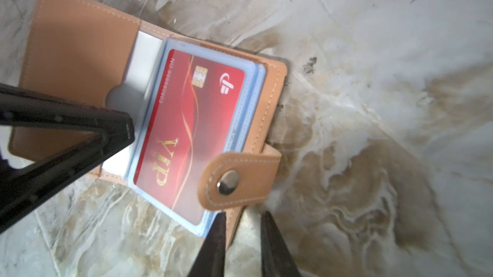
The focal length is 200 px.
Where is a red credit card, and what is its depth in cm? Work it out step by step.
Position in the image: (201, 84)
Edge pixels: (164, 204), (208, 59)
Apparent span = √((208 − 164)² + (204 − 59)²) = 152 px
True span ≈ 8.3 cm
Depth = focal length × true span ÷ apparent span = 200 × 8.3 ÷ 152 = 10.9 cm
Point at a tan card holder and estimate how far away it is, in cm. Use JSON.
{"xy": [83, 34], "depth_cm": 11.8}
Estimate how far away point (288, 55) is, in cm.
10.8
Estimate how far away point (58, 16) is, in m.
0.11
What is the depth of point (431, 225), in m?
0.08
